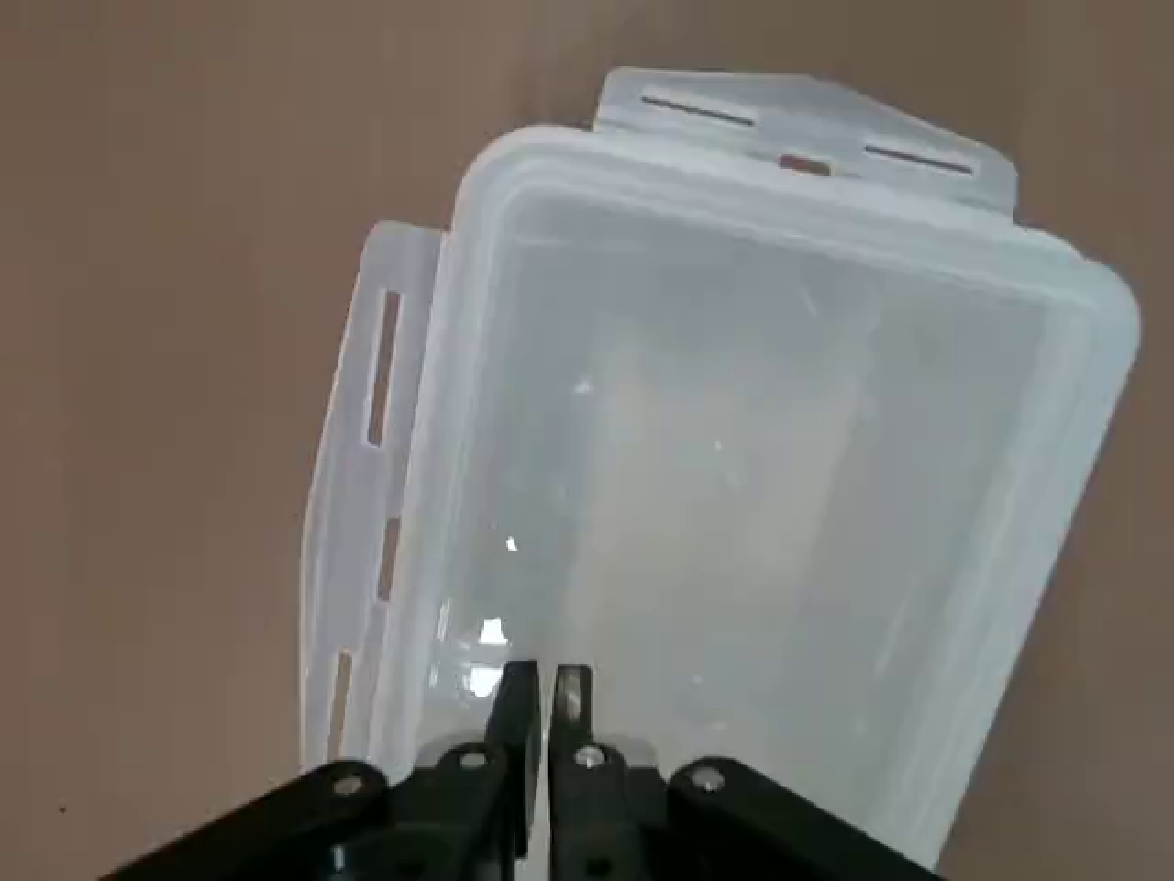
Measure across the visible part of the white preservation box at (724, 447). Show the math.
True size ≈ 25.5 cm
Edges: (334, 385), (1074, 504)
Apparent size = √((1074 − 334)² + (504 − 385)²) = 750 px
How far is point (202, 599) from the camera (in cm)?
31.1
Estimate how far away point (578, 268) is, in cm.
23.9
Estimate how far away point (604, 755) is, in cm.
10.7
